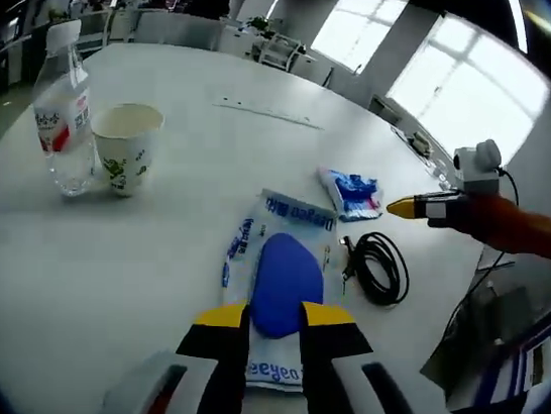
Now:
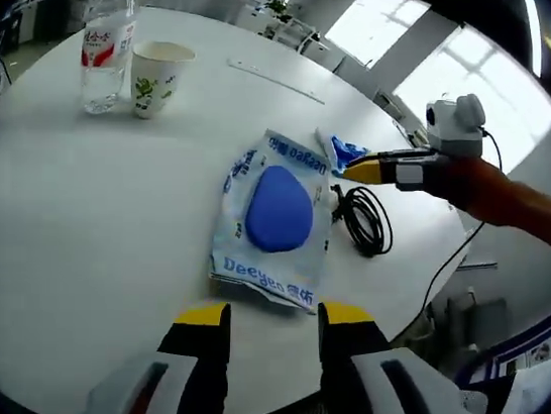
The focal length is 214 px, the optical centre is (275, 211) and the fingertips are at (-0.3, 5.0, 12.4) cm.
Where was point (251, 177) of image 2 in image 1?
[251, 253]
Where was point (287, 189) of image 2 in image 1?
[292, 259]
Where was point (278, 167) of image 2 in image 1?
[279, 234]
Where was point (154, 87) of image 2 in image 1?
[125, 166]
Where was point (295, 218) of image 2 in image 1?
[304, 291]
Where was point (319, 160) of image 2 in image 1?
[325, 215]
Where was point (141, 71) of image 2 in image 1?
[106, 151]
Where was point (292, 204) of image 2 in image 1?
[299, 275]
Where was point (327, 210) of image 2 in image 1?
[338, 271]
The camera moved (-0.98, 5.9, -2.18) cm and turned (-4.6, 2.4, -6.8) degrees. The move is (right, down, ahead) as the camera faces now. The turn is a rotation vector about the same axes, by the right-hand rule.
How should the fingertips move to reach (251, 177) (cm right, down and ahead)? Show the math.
Match in image 1: (251, 253)
Lens distortion: small
Without the rotation = (251, 253) rotated by (4.6, -2.4, 6.8) degrees = (238, 232)
Shift in y = 232 - 177 = 55 px
Pixels from centre = 232 - 211 = 21 px
Depth = (focal length * move down - pixels from centre * move ahead) / shift = (214 * 5.9 - 21 * (-2.18)) / 55 = (1262.6 - (-45.78)) / 55 = 1308.38 / 55 = 23.8 cm
Right of the camera = (x - centre x) * depth / focal length = (251 - 275) * 23.8 / 214 = -2.7 cm
Down from the camera = (y - centre y) * depth / focal length = (177 - 211) * 23.8 / 214 = -3.8 cm
Offset = (right, down, depth) - fingertips = (-2.7, -3.8, 23.8) - (-0.3, 5.0, 12.4) = (-2.4, -8.8, 11.4) cm
Is that point where the fingertips would close? no
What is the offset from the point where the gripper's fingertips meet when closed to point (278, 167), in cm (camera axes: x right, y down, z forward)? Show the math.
Match in image 1: (279, 234)
Lens distortion: small
Without the rotation = (279, 234) rotated by (4.6, -2.4, 6.8) degrees = (268, 217)
Shift in y = 217 - 167 = 50 px
Pixels from centre = 217 - 211 = 6 px
Depth = (focal length * move down - pixels from centre * move ahead) / shift = (214 * 5.9 - 6 * (-2.18)) / 50 = (1262.6 - (-13.08)) / 50 = 1275.68 / 50 = 25.5 cm
Right of the camera ≈ 0.4 cm
Down from the camera ≈ -5.4 cm
Offset = (right, down, depth) - fingertips = (0.4, -5.4, 25.5) - (-0.3, 5.0, 12.4) = (0.7, -10.4, 13.1) cm
Is that point where the fingertips would close? no
